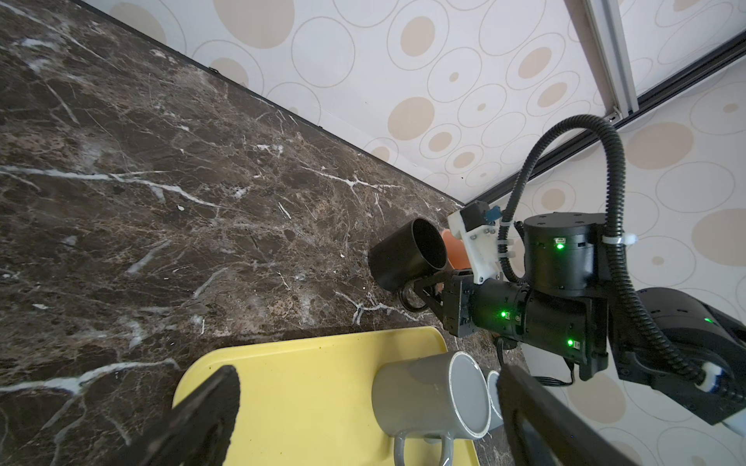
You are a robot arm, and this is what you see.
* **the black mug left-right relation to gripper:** Right.
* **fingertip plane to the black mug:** 260 mm.
